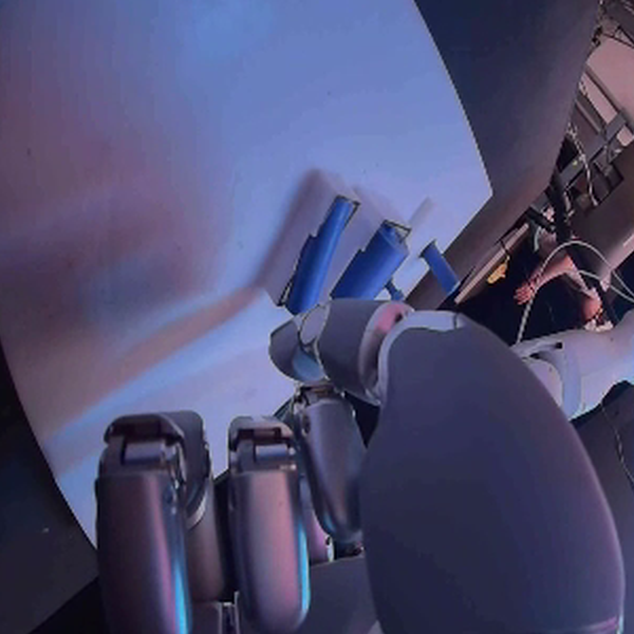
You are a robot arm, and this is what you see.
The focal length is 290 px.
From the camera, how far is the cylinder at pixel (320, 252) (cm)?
12.7 centimeters

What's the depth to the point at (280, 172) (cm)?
10.4 centimeters

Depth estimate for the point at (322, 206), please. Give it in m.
0.118 meters

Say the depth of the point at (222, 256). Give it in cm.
11.5 centimeters

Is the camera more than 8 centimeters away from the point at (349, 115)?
yes

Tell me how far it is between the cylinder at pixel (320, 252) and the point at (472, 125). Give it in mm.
129 millimeters

